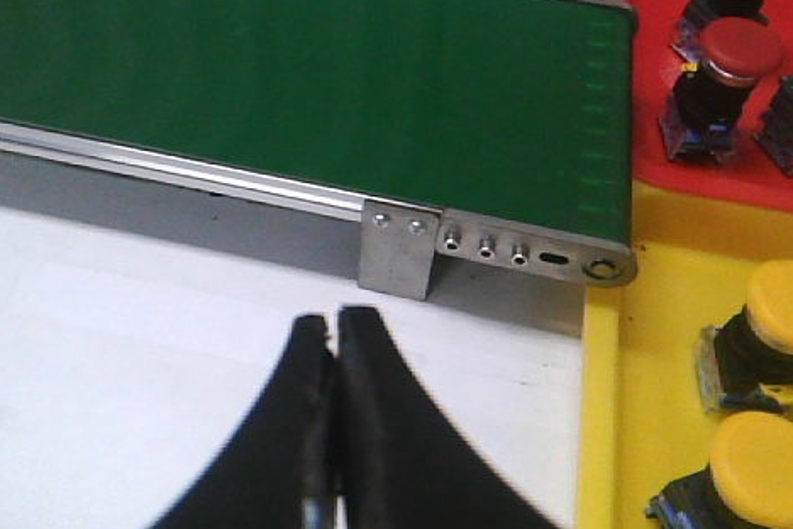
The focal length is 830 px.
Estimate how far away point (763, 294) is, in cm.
31.5
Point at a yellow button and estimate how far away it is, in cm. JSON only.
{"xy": [768, 472], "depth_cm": 27.0}
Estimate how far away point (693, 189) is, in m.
0.402
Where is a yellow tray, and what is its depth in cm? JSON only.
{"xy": [648, 429], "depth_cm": 35.7}
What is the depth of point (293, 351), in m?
0.099
